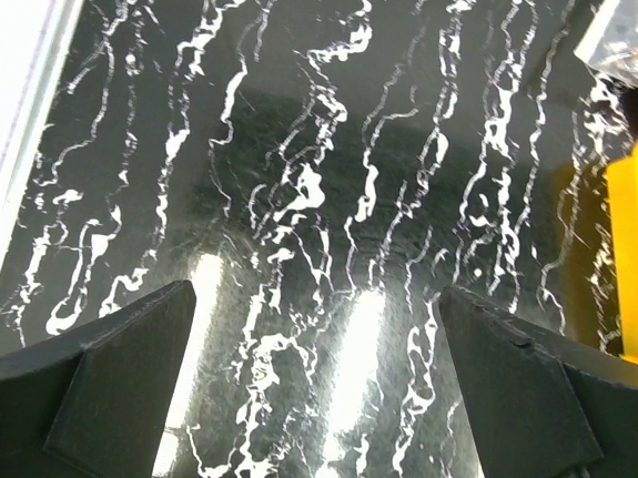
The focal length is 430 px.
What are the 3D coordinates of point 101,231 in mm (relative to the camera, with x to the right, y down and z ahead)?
(-188, -7, 375)

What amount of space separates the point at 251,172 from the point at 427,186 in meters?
0.16

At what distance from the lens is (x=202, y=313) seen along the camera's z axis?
0.38 m

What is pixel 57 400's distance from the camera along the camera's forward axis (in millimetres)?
74

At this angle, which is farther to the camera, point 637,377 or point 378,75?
point 378,75

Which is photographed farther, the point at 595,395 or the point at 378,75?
the point at 378,75

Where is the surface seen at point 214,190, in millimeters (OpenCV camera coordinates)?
(-92, -43, 384)

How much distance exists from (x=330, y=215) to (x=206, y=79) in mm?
165

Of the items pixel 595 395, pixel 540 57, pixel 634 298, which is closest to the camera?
pixel 595 395

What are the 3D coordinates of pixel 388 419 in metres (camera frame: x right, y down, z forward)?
(0.063, 0.164, 0.390)

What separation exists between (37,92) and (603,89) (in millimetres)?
529

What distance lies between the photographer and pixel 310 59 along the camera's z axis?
15.60 inches

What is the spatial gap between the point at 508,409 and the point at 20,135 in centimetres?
42.7

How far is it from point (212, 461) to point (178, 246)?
19.0cm

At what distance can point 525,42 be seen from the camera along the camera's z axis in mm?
415

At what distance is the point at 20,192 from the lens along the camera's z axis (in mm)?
370

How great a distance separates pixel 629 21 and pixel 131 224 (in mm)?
475

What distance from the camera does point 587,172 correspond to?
0.41m

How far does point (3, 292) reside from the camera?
36.6cm

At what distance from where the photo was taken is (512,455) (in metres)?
0.09

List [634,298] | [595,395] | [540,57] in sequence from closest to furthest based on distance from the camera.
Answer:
[595,395]
[634,298]
[540,57]

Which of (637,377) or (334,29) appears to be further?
(334,29)

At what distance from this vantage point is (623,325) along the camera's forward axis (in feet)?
1.32
